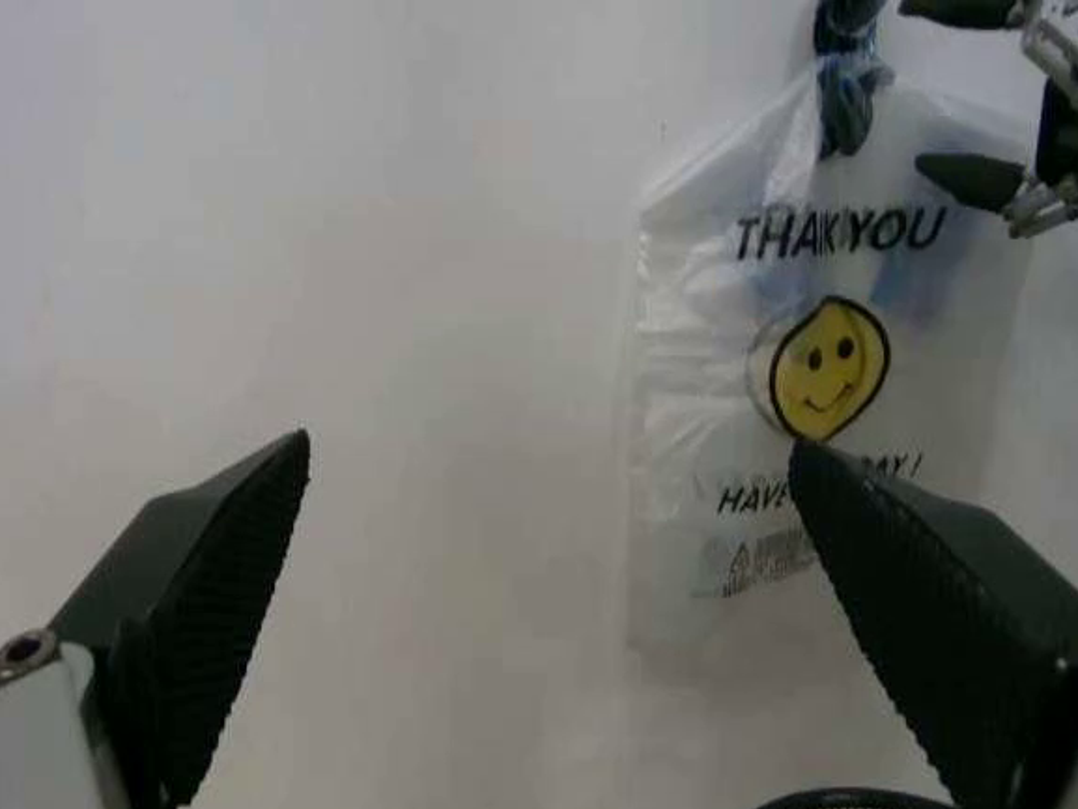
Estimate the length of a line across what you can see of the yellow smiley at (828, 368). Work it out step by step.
Real span ≈ 11.1 cm
Endpoints: (779, 418), (877, 320)
Span in the image = √((877 - 779)² + (418 - 320)²) = 139 px
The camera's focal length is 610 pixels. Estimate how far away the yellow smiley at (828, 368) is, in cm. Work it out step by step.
Distance = focal length · real span / span in the image = 610 · 11.1 / 139 = 48.7 cm
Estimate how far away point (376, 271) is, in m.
0.472
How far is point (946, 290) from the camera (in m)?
0.481
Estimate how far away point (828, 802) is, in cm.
35.3
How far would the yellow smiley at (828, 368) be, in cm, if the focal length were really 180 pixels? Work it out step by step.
Distance = focal length · real span / span in the image = 180 · 11.1 / 139 = 14.4 cm
